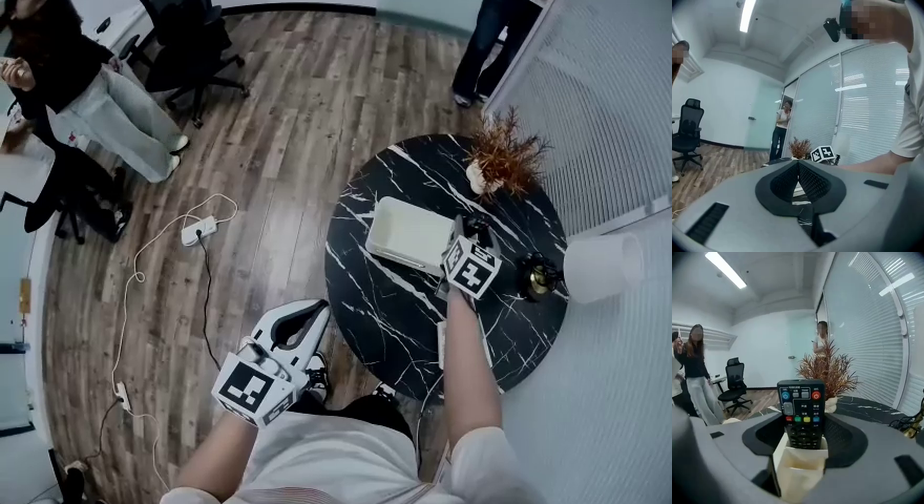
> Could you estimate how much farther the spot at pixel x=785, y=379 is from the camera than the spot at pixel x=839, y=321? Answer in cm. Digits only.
164
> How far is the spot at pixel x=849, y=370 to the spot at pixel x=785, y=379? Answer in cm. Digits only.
191
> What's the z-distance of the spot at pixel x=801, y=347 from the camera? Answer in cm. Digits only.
206
